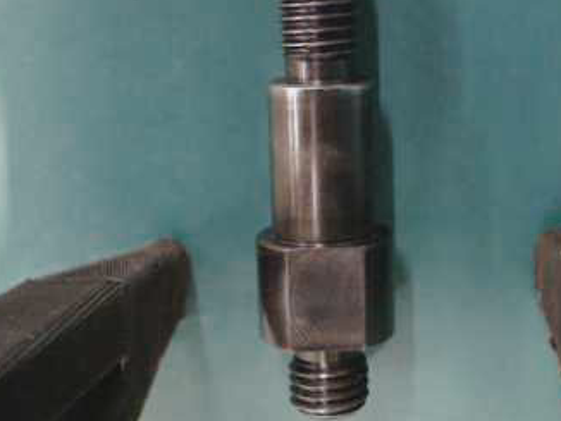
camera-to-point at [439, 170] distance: 16 cm
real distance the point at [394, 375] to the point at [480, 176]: 3 cm
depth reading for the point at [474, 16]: 16 cm
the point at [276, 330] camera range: 16 cm
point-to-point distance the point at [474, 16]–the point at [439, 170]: 2 cm
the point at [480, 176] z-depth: 16 cm
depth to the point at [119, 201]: 17 cm
